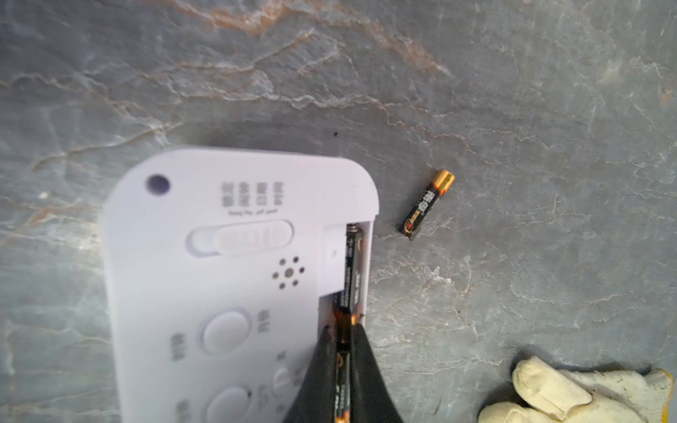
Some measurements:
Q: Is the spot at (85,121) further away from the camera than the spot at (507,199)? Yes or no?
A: No
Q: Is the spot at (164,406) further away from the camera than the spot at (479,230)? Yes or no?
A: No
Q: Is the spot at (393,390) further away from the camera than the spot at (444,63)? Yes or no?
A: Yes
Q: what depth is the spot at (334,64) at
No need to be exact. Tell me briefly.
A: The distance from the camera to the spot at (334,64) is 12cm.
